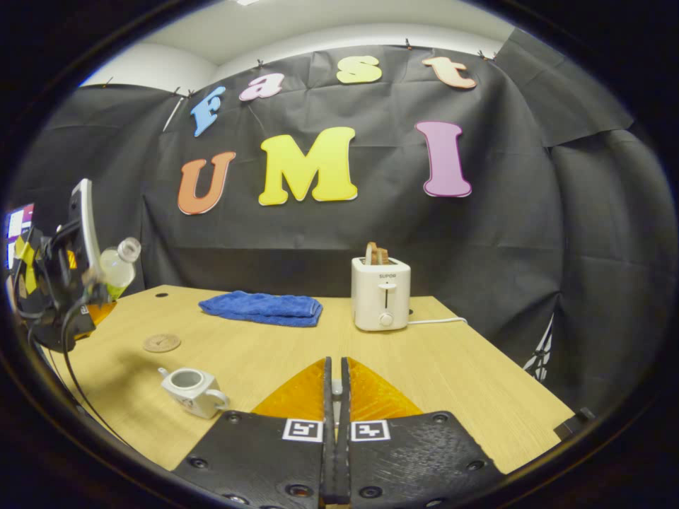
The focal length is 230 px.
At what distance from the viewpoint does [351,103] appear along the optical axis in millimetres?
691

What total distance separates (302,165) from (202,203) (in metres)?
0.475

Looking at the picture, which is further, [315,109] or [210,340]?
[315,109]

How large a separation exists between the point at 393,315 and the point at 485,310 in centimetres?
42.0

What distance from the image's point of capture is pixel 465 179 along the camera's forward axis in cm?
60.2

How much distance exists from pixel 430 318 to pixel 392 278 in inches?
7.67

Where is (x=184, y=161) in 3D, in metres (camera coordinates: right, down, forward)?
(-0.772, -0.535, 0.844)

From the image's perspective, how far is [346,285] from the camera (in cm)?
74.1

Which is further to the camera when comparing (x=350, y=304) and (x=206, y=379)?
(x=350, y=304)

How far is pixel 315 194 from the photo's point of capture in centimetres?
73.9

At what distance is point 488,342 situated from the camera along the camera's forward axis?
362mm

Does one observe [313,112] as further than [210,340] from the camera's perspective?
Yes

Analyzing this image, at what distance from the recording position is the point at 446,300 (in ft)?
2.258

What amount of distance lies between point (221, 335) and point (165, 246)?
0.764 m

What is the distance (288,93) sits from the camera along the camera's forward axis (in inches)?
29.20

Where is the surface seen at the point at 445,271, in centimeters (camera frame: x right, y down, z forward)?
(34.8, 6.3, 67.9)

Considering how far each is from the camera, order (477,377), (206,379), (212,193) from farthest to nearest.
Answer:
(212,193)
(477,377)
(206,379)

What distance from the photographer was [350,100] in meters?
0.692

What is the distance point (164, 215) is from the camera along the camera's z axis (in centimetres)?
83.3

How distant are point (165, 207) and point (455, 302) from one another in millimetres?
1326

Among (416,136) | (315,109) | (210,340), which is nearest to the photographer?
(210,340)

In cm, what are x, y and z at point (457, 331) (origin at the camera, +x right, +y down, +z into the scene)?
(27.1, 20.1, 44.1)

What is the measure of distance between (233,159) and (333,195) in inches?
19.29
